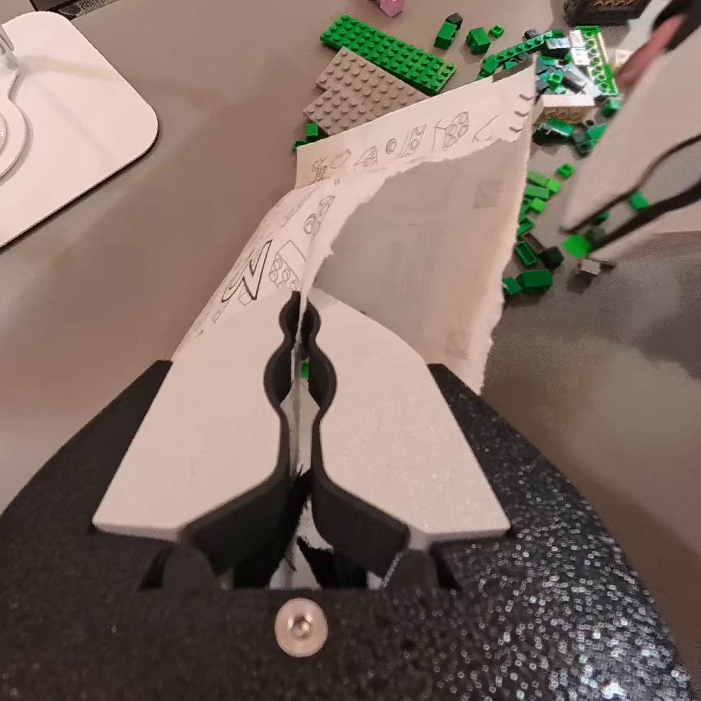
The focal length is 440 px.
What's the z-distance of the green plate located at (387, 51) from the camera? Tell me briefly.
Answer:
Roughly 0.31 m.
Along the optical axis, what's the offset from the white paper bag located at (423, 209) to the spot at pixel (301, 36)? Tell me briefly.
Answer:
The spot at pixel (301, 36) sits 0.18 m further back.
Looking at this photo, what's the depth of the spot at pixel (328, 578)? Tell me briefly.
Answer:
Estimated at 0.22 m.
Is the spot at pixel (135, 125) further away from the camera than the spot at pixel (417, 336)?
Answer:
yes
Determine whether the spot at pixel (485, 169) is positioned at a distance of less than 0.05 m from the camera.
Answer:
no
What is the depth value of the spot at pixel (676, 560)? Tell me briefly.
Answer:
Approximately 0.24 m.
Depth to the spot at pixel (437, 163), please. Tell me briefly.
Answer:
Somewhere near 0.13 m.
